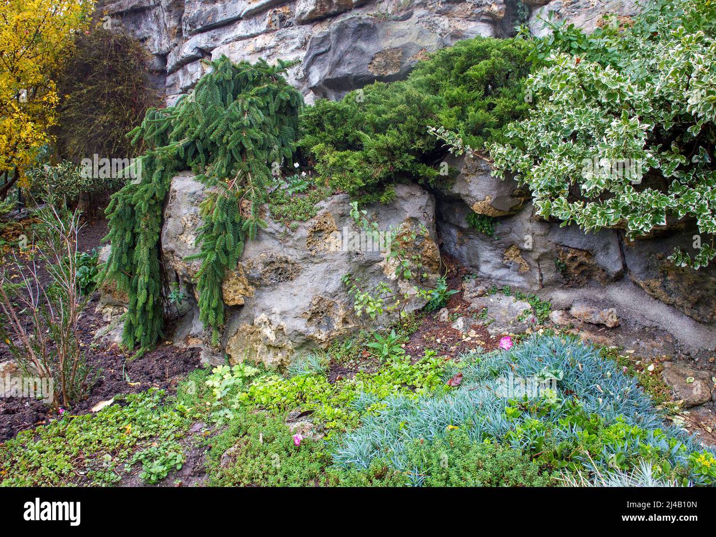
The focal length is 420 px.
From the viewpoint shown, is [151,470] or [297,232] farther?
[297,232]

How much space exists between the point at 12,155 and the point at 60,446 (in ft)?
23.2

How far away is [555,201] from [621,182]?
55 centimetres

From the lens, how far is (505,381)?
3557 mm

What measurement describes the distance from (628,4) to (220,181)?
648cm

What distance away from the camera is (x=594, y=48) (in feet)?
13.4

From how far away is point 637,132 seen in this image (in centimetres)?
330

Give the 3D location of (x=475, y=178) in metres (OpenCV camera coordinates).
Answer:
(1.44, -1.10, 5.10)

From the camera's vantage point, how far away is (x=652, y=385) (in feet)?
12.4

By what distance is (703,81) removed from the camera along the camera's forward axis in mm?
3049

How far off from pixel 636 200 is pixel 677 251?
0.94 meters

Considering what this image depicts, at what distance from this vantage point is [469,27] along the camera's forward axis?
298 inches

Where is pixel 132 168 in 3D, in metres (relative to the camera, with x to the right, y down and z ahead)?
(-2.82, -1.25, 5.24)

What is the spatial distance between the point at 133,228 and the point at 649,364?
233 inches

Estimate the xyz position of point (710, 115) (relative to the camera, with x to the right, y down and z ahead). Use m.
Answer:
(2.66, -1.15, 3.14)

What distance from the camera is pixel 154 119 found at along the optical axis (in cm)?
551

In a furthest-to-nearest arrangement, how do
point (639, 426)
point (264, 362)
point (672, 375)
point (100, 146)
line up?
point (100, 146) > point (264, 362) > point (672, 375) > point (639, 426)

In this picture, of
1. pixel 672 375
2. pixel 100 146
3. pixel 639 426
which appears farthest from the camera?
pixel 100 146

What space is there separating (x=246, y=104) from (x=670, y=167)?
178 inches

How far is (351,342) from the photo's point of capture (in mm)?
4805

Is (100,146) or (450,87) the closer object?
(450,87)

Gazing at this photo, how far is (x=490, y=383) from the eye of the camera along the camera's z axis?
11.9 feet
